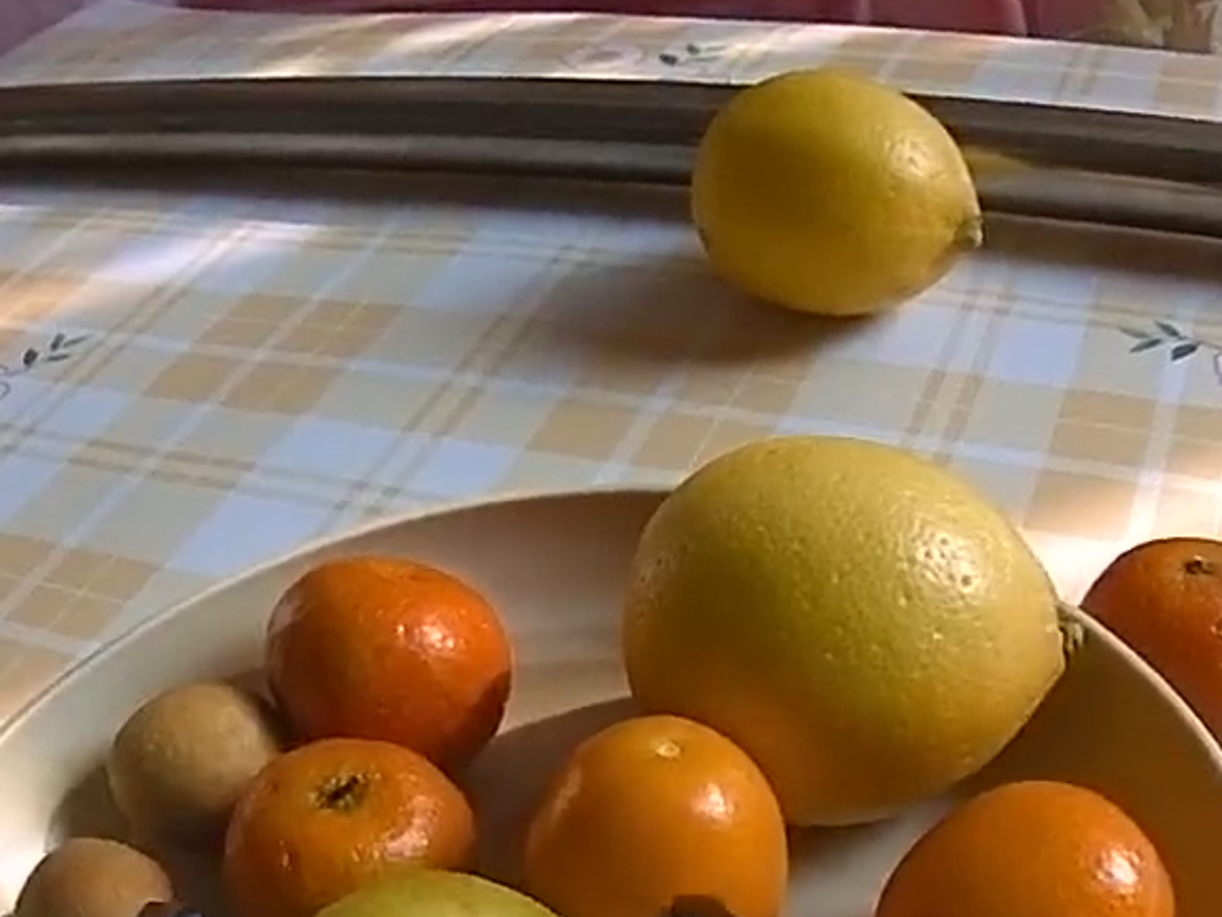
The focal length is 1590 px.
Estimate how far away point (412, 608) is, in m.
0.24
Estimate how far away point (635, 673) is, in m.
0.23
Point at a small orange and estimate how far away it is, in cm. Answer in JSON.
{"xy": [1030, 901], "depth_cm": 18.0}
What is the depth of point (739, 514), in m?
0.21
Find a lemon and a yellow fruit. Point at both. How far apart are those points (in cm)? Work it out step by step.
Lemon: at (828, 192), depth ~ 31.9 cm
Yellow fruit: at (828, 603), depth ~ 20.4 cm
Offset across the image ~ 8.8 cm
Depth offset = 31.9 - 20.4 = 11.5 cm
Total distance = sqrt(offset across the image**2 + depth offset**2) = sqrt(8.8**2 + 11.5**2) = 14.5 cm
